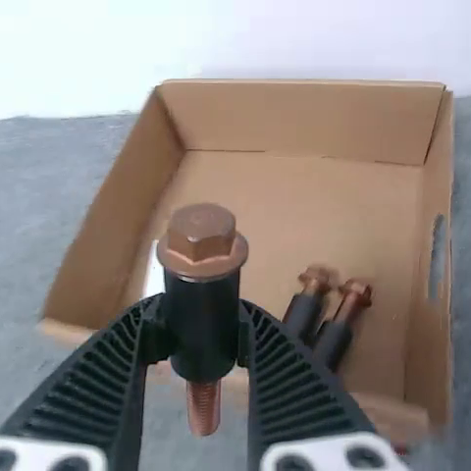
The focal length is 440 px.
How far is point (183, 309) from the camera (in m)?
0.107
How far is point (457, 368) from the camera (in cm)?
24.2
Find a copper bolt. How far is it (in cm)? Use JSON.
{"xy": [356, 291], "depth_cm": 26.1}
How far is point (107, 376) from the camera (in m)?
0.093
